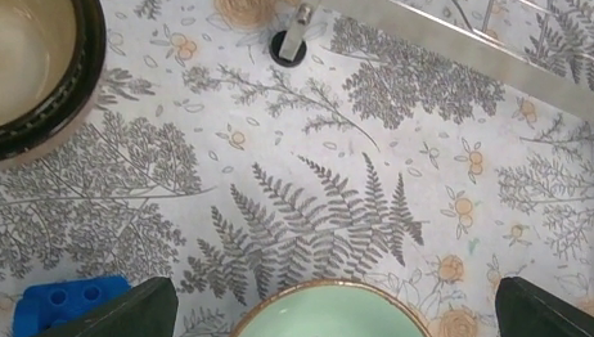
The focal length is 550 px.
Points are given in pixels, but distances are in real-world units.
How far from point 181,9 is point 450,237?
22.7cm

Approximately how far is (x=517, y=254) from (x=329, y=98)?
0.166 meters

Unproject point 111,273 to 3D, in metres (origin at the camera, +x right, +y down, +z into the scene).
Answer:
(-0.104, 0.060, 0.318)

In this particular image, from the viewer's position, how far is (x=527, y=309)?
11.9 centimetres

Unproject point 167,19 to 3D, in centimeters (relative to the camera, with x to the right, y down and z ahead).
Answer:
(-8.0, -9.2, 36.3)

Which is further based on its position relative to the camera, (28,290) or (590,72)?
(590,72)

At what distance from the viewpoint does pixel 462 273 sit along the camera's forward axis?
0.355 metres

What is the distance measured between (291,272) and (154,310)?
208 mm

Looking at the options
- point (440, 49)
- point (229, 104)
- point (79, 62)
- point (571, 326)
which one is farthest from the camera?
point (229, 104)

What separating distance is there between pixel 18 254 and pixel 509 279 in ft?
0.884

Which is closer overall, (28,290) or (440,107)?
(28,290)

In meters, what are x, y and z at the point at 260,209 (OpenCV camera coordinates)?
(-0.022, 0.025, 0.342)

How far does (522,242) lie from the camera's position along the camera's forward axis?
36.8 cm

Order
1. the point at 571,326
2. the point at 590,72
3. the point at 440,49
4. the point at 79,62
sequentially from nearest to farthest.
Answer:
the point at 571,326 < the point at 79,62 < the point at 440,49 < the point at 590,72

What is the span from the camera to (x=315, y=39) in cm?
37.8

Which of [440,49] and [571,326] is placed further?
[440,49]

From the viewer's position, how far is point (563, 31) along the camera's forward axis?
1.378ft

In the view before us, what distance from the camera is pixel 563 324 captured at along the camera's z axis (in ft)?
0.325

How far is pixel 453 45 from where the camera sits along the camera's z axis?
325 mm

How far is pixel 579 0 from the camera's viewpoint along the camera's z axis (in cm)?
43.1

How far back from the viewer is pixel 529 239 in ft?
1.214

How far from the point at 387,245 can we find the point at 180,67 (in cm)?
17.1

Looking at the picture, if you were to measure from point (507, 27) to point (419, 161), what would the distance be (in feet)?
0.434
